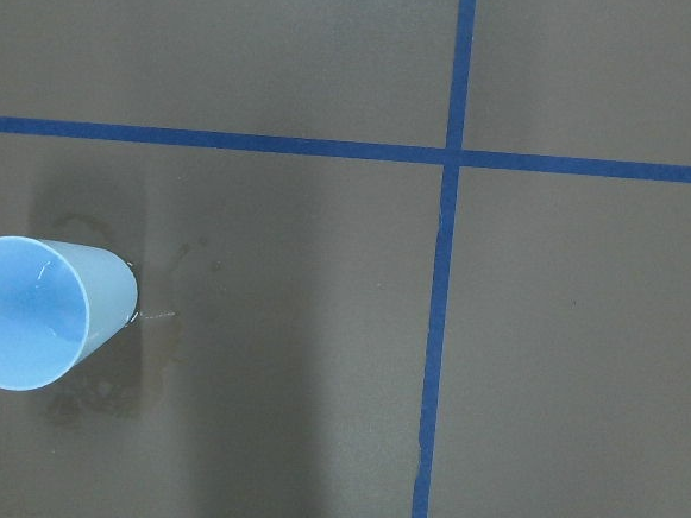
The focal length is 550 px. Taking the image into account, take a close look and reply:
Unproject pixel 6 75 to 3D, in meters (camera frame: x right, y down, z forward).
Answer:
(-0.216, -0.117, 0.344)

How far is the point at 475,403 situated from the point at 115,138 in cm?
28.2

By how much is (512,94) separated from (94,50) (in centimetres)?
26.1

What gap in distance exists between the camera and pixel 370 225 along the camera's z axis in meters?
0.342

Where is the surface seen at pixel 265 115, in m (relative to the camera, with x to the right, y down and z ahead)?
(-0.050, -0.089, 0.339)

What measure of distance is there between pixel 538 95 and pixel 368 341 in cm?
18.3

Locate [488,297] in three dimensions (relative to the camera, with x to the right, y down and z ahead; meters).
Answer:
(0.089, 0.024, 0.342)

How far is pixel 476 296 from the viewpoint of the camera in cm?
34.3

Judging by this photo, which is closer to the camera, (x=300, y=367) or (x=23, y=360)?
(x=23, y=360)

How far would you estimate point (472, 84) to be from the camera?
332mm

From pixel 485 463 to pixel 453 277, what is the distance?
121 mm

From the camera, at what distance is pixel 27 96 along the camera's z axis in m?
0.345

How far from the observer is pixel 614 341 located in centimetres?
34.1

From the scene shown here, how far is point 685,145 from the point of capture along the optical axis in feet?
1.083

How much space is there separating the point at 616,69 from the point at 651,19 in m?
0.035

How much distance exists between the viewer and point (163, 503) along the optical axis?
36.2cm

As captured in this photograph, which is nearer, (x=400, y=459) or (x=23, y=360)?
(x=23, y=360)

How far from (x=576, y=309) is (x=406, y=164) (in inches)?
5.43

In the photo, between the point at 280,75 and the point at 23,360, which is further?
the point at 280,75

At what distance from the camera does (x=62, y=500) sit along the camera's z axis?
365mm

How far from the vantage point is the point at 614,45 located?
1.073 ft
